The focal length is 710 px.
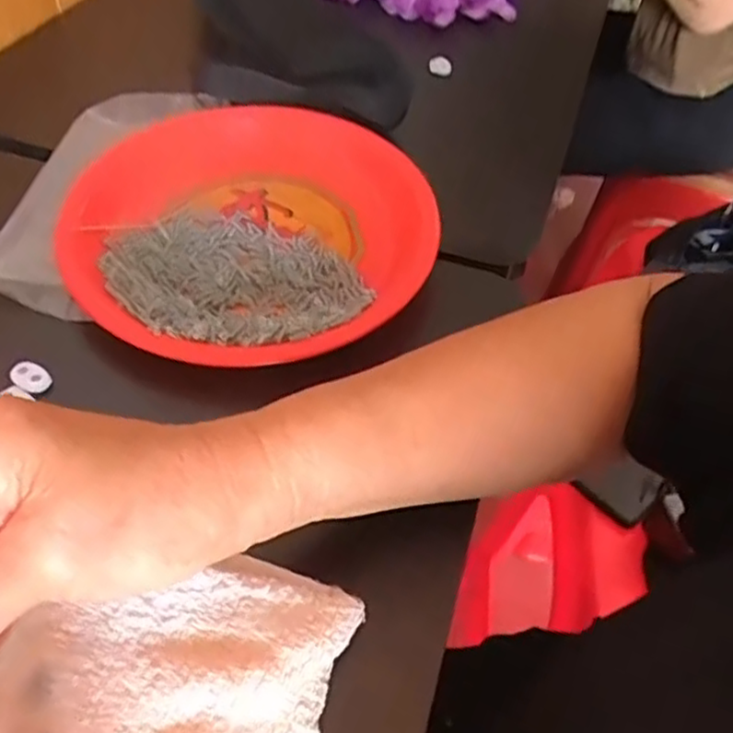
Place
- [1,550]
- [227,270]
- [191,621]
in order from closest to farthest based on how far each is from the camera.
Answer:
[1,550] → [191,621] → [227,270]

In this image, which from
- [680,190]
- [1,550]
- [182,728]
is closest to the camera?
[1,550]

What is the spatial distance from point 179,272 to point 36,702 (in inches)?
9.77

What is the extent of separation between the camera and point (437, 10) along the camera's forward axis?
68.7 cm

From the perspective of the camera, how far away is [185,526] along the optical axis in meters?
0.21

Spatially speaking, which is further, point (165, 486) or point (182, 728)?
point (182, 728)

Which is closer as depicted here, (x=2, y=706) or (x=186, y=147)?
(x=2, y=706)

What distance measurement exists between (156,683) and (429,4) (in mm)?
648

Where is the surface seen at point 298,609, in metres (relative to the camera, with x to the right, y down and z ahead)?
(-0.027, 0.098, 0.287)

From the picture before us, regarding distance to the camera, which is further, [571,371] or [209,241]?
[209,241]

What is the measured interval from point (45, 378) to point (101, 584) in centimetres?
20.8

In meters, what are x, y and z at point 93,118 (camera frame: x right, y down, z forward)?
(-0.205, -0.186, 0.533)

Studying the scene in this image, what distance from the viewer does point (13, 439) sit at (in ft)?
0.64

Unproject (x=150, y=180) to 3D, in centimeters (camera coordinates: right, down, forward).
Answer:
(-15.5, -13.4, 51.0)

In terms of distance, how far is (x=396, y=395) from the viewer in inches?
10.65

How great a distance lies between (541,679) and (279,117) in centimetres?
43.1

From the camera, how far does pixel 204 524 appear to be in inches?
8.64

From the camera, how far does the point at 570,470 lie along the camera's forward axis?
1.087 ft

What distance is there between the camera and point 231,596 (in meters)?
0.29

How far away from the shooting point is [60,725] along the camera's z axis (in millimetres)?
262

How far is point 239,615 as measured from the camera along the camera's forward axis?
28.7cm

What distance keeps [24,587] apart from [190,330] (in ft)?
0.69

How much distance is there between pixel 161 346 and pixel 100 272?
0.242 feet
